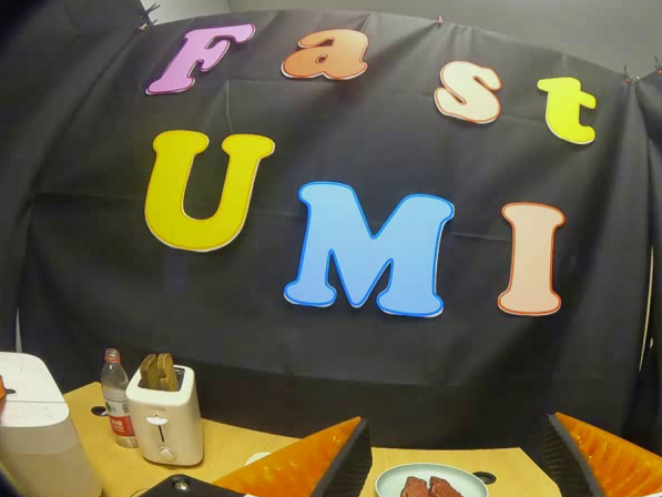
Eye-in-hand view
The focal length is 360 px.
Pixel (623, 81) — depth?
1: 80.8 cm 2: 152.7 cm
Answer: 1: 80.8 cm
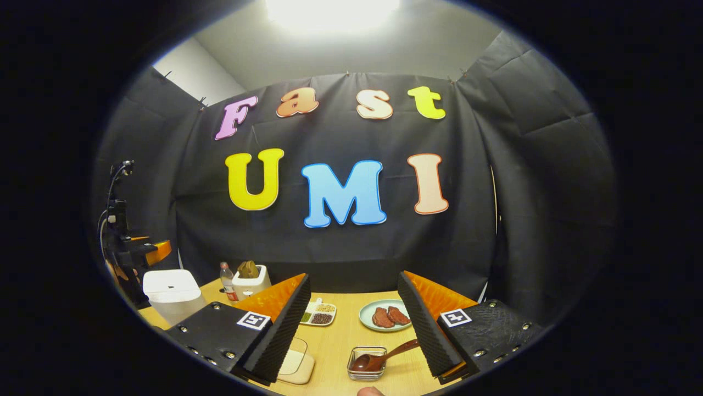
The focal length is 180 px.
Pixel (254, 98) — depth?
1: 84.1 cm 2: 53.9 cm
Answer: 1: 84.1 cm
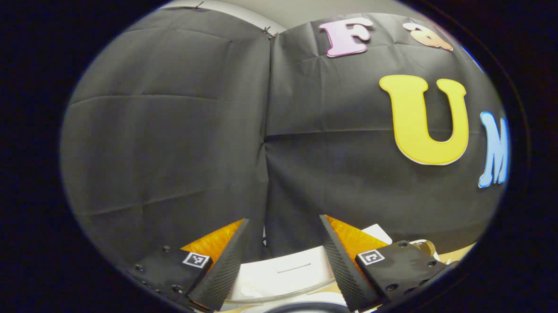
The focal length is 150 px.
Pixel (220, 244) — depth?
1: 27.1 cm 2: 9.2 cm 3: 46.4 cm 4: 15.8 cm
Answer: 2: 9.2 cm
